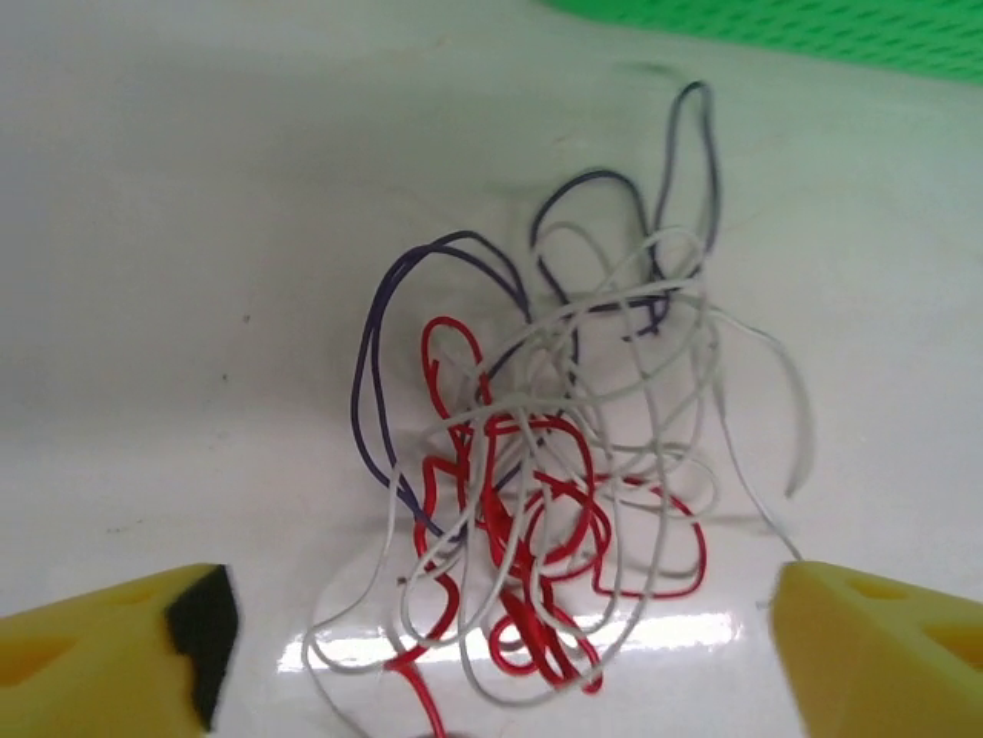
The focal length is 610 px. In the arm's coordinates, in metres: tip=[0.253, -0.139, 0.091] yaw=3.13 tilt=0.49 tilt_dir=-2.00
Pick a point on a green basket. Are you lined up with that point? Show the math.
Green basket: at (923, 37)
Going straight down, the gripper lands at: (445, 495)
Offset right in the image ≈ 0.117 m
Offset up in the image ≈ 0.116 m
Image right, in the arm's axes = (cos(yaw), sin(yaw)) = (cos(3.13), sin(3.13)) = (-1.000, 0.012)
Image up, in the arm's axes = (-sin(yaw), cos(yaw)) = (-0.012, -1.000)
Move = offset right · image right + offset up · image up = 0.117 · (-1.000, 0.012) + 0.116 · (-0.012, -1.000) = (-0.118, -0.115) m
New position = tip + move = (0.253, -0.139) + (-0.118, -0.115) = (0.135, -0.254) m
Distance to move = √((-0.118)² + (-0.115)²) = 0.165 m
Lined up (within 0.02 m)? 0.165 ≥ 0.02, so no
